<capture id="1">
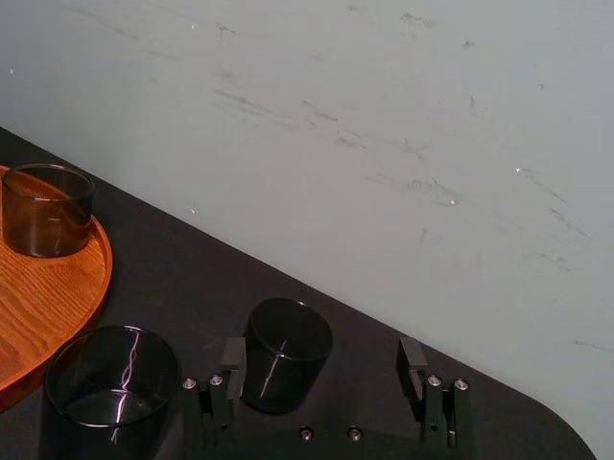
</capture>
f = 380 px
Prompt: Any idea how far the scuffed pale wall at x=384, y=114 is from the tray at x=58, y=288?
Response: Roughly 0.332 m.

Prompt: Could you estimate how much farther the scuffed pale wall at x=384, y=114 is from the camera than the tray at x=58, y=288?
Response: The scuffed pale wall at x=384, y=114 sits 0.073 m further back.

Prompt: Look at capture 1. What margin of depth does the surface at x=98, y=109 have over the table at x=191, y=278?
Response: Estimated 0.089 m.

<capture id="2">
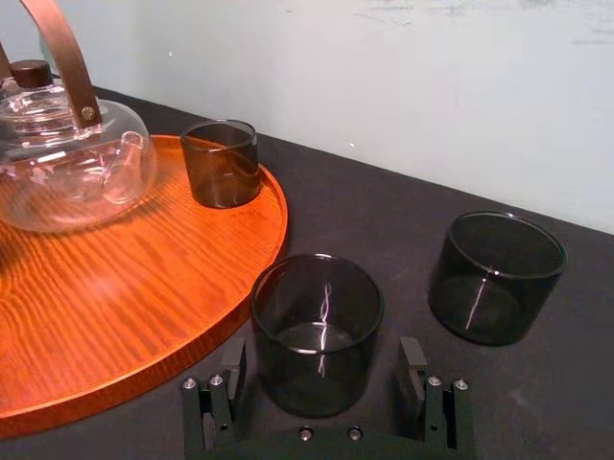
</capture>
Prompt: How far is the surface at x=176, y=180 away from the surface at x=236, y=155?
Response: Close to 0.099 m.

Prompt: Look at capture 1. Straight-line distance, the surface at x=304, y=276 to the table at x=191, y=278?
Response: They're about 0.139 m apart.

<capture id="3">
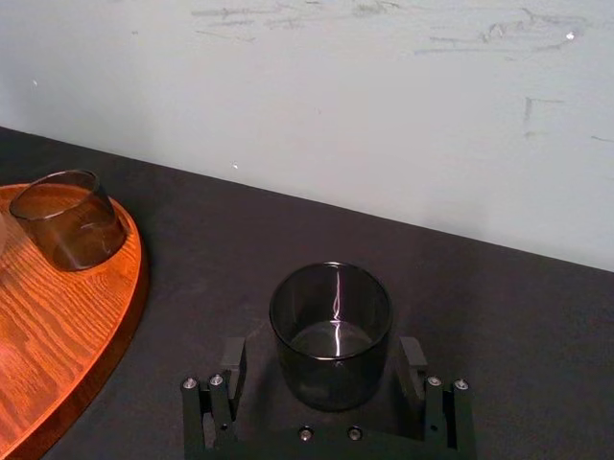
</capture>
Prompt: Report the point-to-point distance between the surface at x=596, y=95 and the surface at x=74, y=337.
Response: Roughly 0.389 m in a straight line.

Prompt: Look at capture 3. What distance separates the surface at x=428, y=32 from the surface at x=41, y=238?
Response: Roughly 0.325 m.

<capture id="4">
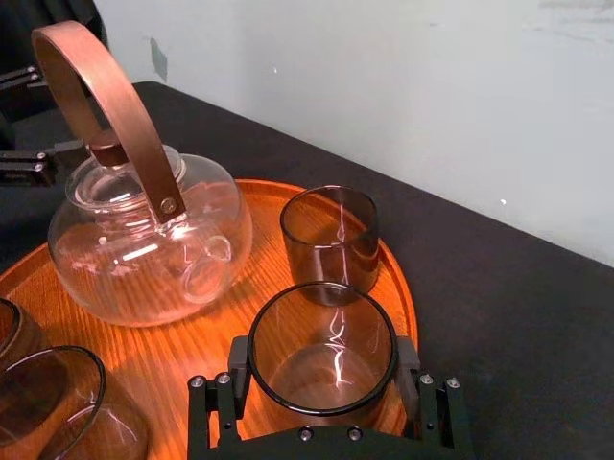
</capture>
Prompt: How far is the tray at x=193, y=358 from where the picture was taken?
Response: Close to 0.253 m.

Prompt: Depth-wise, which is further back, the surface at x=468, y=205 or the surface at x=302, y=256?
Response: Looks like the surface at x=468, y=205.

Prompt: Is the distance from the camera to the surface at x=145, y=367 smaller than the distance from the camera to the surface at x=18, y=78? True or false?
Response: true

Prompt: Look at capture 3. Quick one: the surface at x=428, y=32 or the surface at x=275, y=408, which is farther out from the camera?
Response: Looks like the surface at x=428, y=32.

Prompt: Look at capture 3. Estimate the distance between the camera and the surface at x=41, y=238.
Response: Approximately 0.292 m.

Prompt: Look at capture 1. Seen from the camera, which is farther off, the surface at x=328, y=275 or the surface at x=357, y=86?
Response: That would be the surface at x=328, y=275.

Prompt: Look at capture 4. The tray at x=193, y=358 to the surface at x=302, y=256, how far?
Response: approx 0.100 m

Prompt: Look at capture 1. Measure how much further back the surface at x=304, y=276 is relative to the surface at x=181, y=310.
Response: The surface at x=304, y=276 sits 0.124 m further back.

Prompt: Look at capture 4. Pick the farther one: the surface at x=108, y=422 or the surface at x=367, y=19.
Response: The surface at x=367, y=19 is further away.

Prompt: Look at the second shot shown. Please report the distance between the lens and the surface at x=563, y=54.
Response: Approximately 0.300 m.

